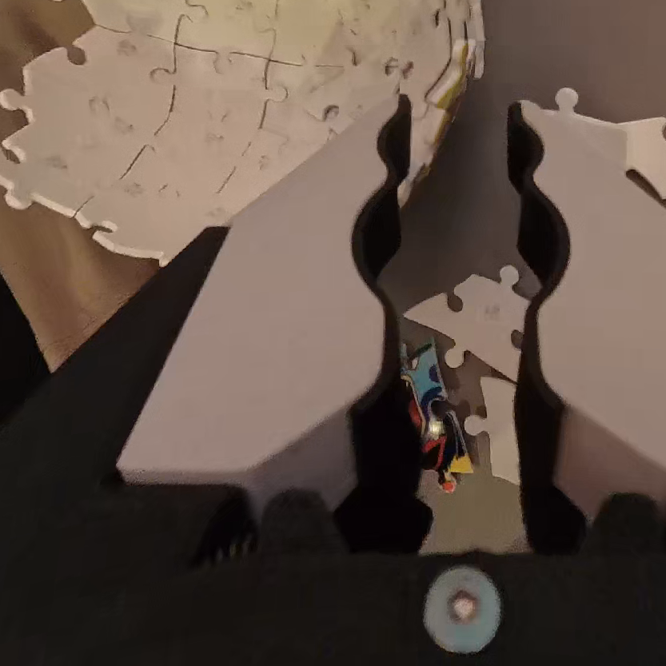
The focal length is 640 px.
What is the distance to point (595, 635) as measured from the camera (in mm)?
53

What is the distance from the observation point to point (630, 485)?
0.219 ft

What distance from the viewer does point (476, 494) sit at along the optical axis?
20.6 cm

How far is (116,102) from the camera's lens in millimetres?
195

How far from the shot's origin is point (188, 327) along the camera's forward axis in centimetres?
8.6

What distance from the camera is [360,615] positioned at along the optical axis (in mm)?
57

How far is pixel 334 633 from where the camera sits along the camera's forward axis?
0.056 metres
